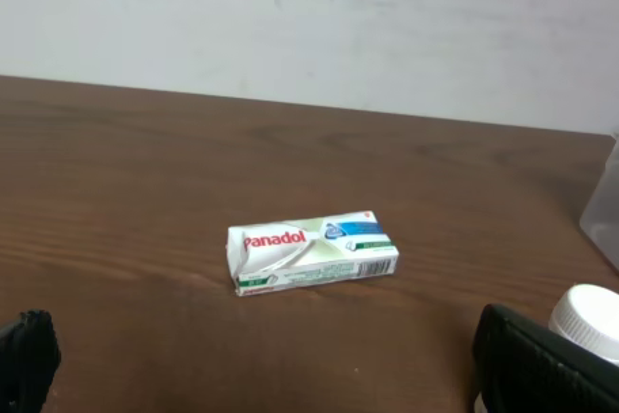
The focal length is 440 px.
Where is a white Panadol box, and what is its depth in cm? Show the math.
Position in the image: (310, 254)
Endpoints: (227, 262), (394, 243)
Span in pixels = √((394 − 227)² + (262 − 243)²) = 168 px
True span ≈ 12.5 cm
Distance = focal length × true span ÷ span in pixels = 440 × 12.5 ÷ 168 = 32.7 cm
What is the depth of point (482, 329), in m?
0.093
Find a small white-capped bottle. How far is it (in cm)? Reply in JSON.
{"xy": [597, 326], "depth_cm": 17.3}
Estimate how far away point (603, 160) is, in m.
0.532
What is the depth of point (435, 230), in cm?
39.6
